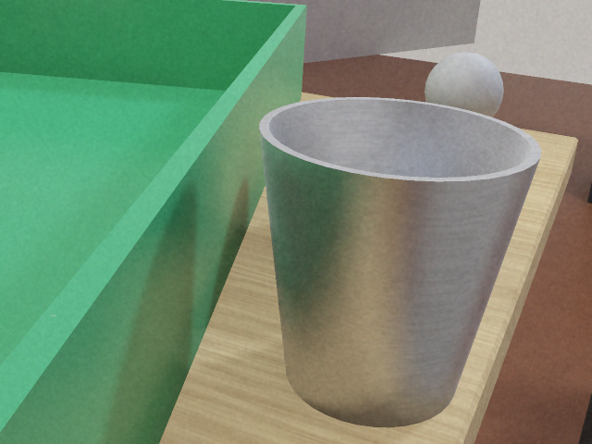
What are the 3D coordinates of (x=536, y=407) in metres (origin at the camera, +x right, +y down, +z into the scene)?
(0.478, 0.369, 1.501)

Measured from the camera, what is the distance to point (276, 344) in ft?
0.927

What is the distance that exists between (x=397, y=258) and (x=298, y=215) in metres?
0.031

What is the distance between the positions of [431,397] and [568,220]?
2.329m

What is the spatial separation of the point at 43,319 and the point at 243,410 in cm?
11.0

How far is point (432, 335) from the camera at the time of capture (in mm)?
224

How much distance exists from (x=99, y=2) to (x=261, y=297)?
384 millimetres

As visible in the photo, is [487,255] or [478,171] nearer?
[487,255]

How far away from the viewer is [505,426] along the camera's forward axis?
4.723 feet

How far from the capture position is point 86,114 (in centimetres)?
53.6

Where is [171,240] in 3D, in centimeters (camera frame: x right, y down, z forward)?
(-3.6, 0.6, 22.0)

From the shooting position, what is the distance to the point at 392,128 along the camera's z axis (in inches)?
10.74

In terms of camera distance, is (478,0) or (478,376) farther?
(478,0)

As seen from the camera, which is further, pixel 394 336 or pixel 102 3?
pixel 102 3

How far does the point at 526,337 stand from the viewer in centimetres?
174.5

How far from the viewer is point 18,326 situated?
10.94 inches

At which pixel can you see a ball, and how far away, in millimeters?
(465, 83), 529 millimeters

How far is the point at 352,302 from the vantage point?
8.59 inches
